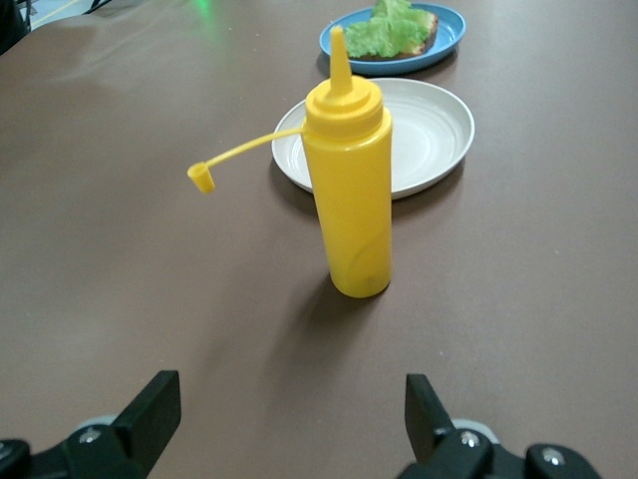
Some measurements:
The gap between the jaw tips and the yellow squeeze bottle at (349, 190) is about 102 mm.
